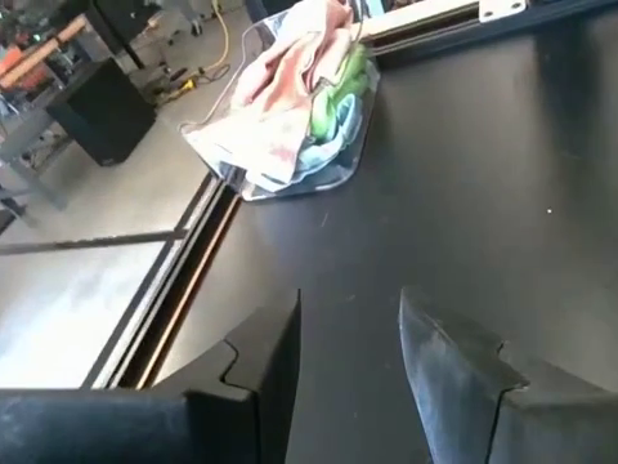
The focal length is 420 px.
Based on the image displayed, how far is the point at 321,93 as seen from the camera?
43.5 centimetres

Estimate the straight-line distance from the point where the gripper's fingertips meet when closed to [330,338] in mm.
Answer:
214

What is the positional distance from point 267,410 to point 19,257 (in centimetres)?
345.7

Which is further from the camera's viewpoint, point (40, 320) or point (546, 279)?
point (40, 320)

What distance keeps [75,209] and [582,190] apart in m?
3.333

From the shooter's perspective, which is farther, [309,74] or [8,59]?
[8,59]

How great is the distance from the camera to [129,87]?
3398 mm

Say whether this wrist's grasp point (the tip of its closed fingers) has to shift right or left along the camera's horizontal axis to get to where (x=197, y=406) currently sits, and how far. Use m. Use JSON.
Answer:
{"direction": "left", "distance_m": 0.022}

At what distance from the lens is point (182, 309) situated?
407mm

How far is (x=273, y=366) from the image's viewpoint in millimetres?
66

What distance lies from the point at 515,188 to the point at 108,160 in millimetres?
3480

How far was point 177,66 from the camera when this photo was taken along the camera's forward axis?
14.252 ft

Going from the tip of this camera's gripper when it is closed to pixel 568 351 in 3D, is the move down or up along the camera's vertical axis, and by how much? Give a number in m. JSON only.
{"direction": "down", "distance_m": 0.049}

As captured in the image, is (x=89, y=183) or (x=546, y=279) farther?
(x=89, y=183)

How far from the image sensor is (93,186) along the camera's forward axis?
10.485 feet

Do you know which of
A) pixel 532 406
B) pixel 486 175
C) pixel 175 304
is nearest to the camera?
pixel 532 406

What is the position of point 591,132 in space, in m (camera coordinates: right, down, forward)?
(0.232, -0.082, 0.336)

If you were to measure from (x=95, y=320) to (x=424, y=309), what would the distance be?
7.285 feet

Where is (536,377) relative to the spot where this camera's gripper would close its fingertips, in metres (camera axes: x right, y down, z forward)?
(0.022, 0.002, -0.048)

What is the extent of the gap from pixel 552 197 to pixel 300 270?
0.695 feet

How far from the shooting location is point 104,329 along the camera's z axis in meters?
1.928

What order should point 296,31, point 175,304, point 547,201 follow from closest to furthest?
1. point 547,201
2. point 175,304
3. point 296,31

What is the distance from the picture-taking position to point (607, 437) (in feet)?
0.134

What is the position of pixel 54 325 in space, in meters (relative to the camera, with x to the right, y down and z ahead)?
(-1.291, 0.475, 2.124)

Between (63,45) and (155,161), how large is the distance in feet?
4.654

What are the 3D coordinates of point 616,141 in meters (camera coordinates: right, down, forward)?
(0.241, -0.071, 0.320)

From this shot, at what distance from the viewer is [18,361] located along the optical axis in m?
2.049
